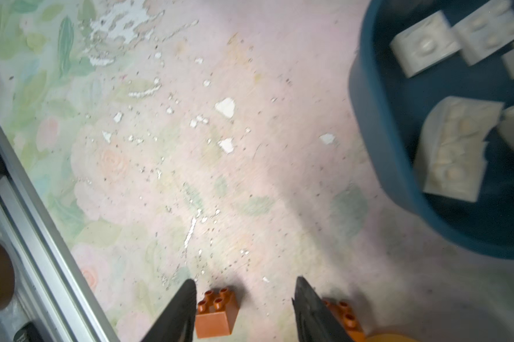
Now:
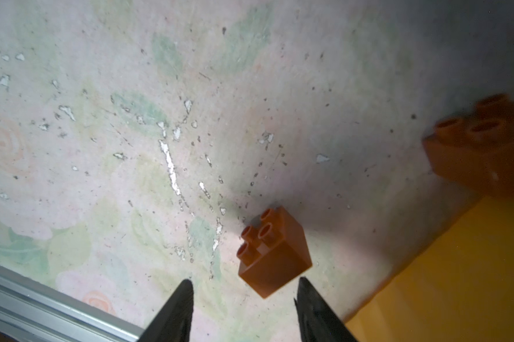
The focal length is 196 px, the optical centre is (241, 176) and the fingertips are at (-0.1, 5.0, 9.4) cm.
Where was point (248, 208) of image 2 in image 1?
[216, 280]
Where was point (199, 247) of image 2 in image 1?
[176, 284]
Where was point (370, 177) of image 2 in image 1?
[284, 305]
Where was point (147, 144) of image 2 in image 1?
[186, 214]
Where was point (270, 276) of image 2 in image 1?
[207, 326]
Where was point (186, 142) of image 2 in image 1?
[205, 226]
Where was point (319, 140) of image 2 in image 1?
[268, 269]
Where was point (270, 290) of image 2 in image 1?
[204, 335]
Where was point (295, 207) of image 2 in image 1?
[240, 296]
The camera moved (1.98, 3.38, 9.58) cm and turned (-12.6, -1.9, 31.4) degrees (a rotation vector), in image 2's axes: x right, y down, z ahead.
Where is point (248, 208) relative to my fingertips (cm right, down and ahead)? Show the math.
In image 1: (216, 280)
Lens distortion: small, but non-square pixels can throw off triangulation
Depth ~ 11.9 cm
Right of the camera = (x - centre x) * depth / focal length = (248 - 241) * 11.9 / 196 = 0.4 cm
Down from the camera = (y - centre y) * depth / focal length = (208 - 176) * 11.9 / 196 = 1.9 cm
Offset = (right, down, depth) - fingertips = (0.4, 1.9, 11.9) - (-0.1, 5.0, 9.4) = (0.5, -3.1, 2.5) cm
Would closing now pinch that exact spot? no
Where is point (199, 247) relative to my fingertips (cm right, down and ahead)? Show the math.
In image 1: (176, 284)
Lens distortion: small, but non-square pixels can throw off triangulation
Depth ~ 13.4 cm
Right of the camera ~ -2.9 cm
Down from the camera ~ 4.6 cm
Offset = (right, down, depth) - fingertips = (-2.9, 4.6, 13.4) - (-0.1, 5.0, 9.4) = (-2.8, -0.4, 4.0) cm
Would closing now pinch that exact spot? no
